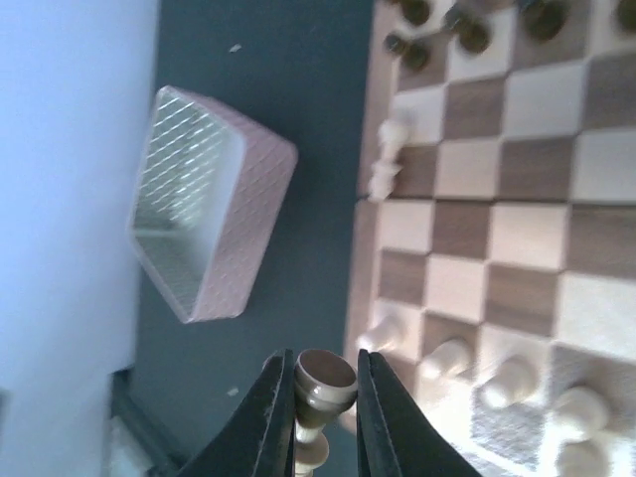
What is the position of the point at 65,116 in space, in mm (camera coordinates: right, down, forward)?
(-335, -165, 517)

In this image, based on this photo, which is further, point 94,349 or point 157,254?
point 94,349

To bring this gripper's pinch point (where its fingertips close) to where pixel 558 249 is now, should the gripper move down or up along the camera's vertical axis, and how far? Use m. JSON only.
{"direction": "up", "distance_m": 0.029}

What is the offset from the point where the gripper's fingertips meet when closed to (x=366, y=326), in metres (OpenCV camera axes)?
(0.028, 0.019, 0.137)

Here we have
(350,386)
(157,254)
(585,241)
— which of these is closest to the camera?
(350,386)

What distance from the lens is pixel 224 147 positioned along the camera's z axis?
0.394m

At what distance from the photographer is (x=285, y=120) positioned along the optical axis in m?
0.325

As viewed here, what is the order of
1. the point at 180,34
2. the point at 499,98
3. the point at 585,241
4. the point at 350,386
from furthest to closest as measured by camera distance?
the point at 180,34 > the point at 499,98 > the point at 585,241 > the point at 350,386

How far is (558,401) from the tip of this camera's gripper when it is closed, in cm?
12.3

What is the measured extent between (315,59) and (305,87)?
22mm

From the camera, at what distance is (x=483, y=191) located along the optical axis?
184 mm

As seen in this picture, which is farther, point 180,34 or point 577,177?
point 180,34

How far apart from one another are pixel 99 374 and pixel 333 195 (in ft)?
1.727

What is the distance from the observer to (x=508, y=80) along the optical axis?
0.580ft

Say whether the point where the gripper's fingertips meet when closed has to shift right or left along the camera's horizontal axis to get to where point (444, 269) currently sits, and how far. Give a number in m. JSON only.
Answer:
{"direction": "right", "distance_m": 0.064}

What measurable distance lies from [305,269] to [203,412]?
22.5cm

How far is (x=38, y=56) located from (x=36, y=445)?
0.537 m

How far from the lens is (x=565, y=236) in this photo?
0.525 ft

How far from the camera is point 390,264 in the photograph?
220 mm

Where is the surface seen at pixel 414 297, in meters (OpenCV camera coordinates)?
(0.054, 0.031, 0.210)

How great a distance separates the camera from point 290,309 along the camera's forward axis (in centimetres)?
31.8

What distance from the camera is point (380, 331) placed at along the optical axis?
0.208 m

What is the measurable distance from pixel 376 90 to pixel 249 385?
0.894ft

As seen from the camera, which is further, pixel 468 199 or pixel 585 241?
pixel 468 199

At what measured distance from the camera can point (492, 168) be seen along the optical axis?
0.594 ft

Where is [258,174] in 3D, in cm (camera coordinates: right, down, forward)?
(-4.2, -5.0, 29.6)

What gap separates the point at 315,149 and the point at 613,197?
7.74 inches
